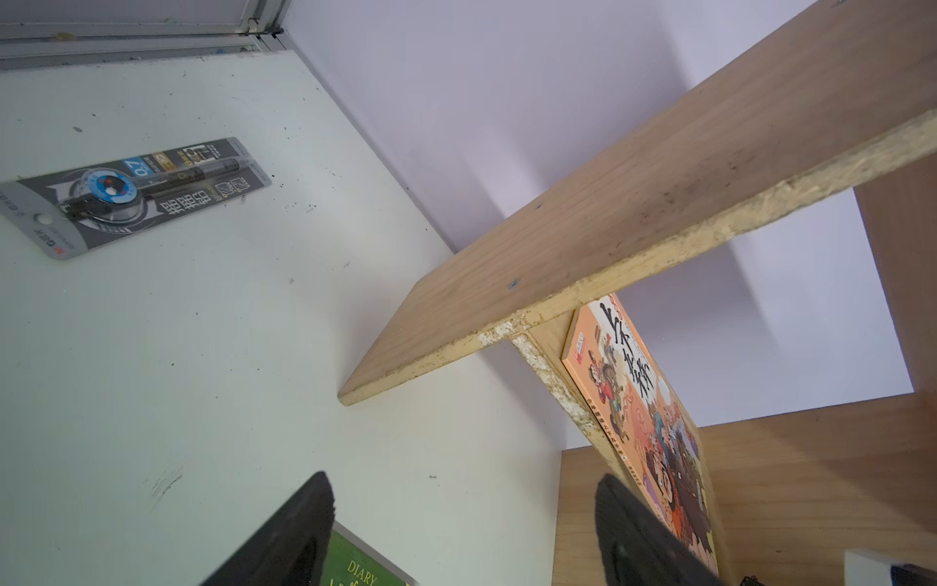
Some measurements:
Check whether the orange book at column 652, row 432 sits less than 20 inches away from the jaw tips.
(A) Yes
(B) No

A

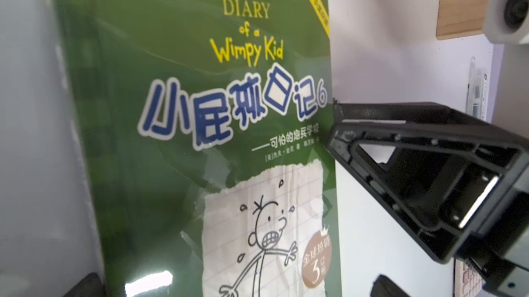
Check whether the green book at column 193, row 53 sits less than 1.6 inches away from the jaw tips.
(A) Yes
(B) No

B

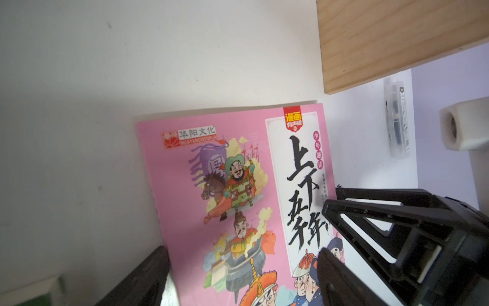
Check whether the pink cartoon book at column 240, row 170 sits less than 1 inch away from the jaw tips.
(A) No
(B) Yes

A

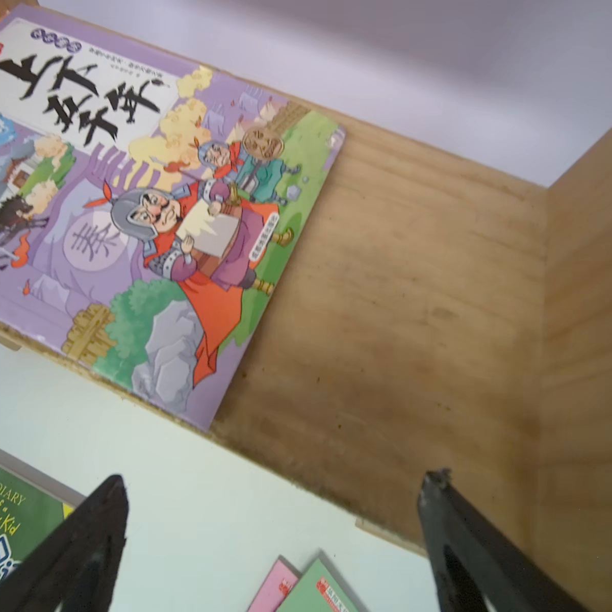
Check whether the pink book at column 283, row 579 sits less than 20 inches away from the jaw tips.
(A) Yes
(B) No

A

